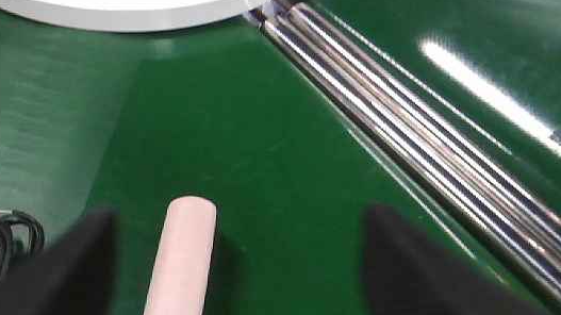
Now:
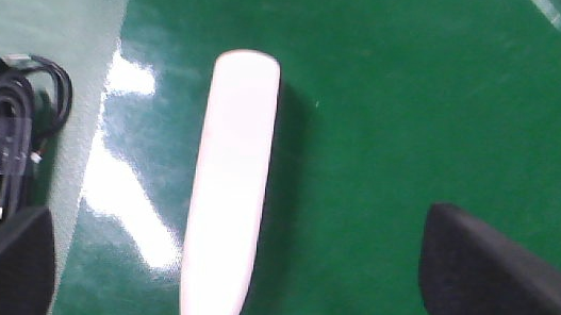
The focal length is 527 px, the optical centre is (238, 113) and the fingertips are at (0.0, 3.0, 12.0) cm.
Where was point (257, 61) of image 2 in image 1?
[200, 201]
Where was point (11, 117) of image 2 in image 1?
out of view
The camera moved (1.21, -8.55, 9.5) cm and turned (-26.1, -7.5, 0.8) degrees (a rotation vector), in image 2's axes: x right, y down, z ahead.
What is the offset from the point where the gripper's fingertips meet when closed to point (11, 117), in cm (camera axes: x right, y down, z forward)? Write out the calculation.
Same point in image 1: out of view, so can't triangulate
Depth: about 32.3 cm
Right of the camera = (x - centre x) * depth / focal length = (11 - 238) * 32.3 / 527 = -13.9 cm
Down from the camera = (y - centre y) * depth / focal length = (117 - 113) * 32.3 / 527 = 0.2 cm
From the fingertips = (right, down, depth) - fingertips = (-13.9, 0.2, 32.3) - (0.0, 3.0, 12.0) = (-13.9, -2.8, 20.3) cm
Would the fingertips close on that exact spot? no
